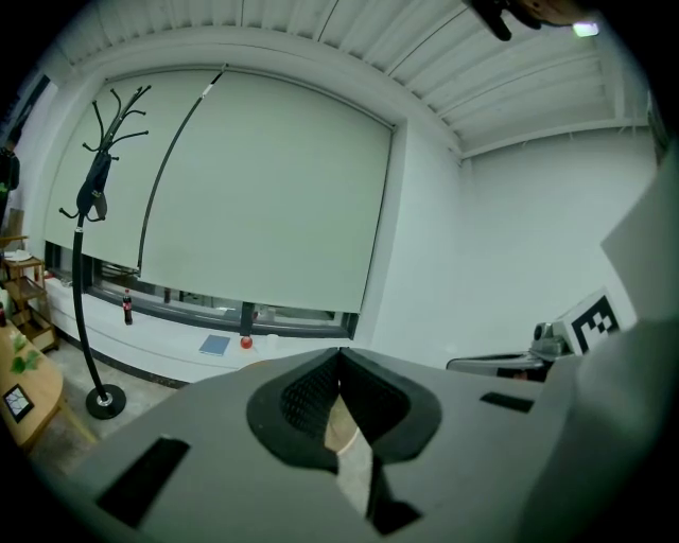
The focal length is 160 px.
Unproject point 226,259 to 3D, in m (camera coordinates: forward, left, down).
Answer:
(0.891, 0.717, -0.079)

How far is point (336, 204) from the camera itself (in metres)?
1.151

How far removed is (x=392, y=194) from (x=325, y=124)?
0.806 metres

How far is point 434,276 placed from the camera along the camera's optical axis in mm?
1408

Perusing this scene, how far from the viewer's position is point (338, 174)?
3.700 feet

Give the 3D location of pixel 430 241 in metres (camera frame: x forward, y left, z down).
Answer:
(1.338, -0.821, -0.279)

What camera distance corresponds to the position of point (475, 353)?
123.9 cm

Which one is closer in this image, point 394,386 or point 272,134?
point 394,386

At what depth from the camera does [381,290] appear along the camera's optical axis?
119.5 centimetres

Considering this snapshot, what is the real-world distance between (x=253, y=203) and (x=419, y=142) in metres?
1.579

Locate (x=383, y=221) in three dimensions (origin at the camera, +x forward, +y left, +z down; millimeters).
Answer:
(1290, -365, -427)

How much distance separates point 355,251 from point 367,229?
0.215 meters

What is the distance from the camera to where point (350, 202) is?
46.99 inches

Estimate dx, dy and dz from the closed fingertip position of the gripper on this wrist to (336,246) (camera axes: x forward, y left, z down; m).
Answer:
(1.079, 0.032, -0.243)

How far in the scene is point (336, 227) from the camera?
46.13 inches

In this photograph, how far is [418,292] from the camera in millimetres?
1330

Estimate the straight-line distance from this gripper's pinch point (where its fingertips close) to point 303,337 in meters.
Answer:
1.291

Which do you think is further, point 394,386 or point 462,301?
point 462,301

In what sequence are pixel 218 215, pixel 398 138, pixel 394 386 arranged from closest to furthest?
pixel 394 386 → pixel 218 215 → pixel 398 138

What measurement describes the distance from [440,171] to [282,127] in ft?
5.064

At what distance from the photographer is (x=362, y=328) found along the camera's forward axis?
1314 millimetres

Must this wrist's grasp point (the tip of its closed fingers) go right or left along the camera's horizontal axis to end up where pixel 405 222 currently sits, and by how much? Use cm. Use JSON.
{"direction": "right", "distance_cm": 51.3}

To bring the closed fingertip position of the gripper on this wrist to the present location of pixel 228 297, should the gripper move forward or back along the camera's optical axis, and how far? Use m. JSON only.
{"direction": "forward", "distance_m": 0.808}

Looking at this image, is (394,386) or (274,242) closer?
(394,386)

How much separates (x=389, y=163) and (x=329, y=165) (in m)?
0.619

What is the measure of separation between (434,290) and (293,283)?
129.6cm

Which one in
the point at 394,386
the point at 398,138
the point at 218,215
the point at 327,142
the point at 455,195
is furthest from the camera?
the point at 455,195
